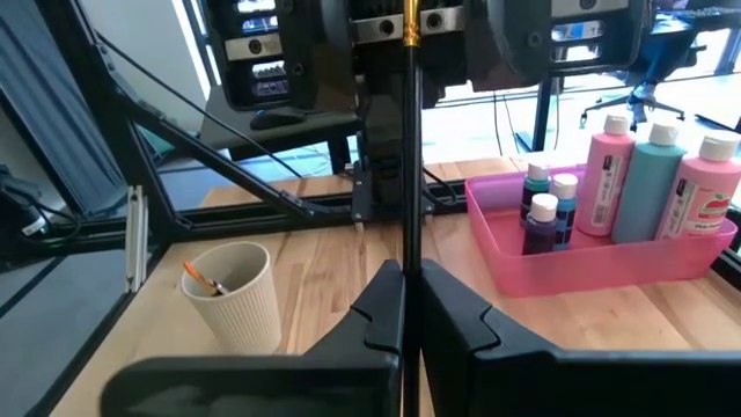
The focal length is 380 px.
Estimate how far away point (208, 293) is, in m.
0.351
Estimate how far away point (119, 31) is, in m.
2.778
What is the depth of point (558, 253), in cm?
38.6
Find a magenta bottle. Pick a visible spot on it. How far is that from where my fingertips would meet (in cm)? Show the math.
Where the fingertips would meet: at (414, 273), depth ≈ 10.9 cm
Magenta bottle: at (610, 148), depth ≈ 43.9 cm
Forward = object depth − fingertip depth = 43.9 − 10.9 = 33.0 cm
Right of the fingertips ≈ 26.3 cm
Down from the fingertips ≈ -8.9 cm
Distance = √(forward² + right² + down²) = √(33.0² + 26.3² + (-8.9)²) = 43.1 cm
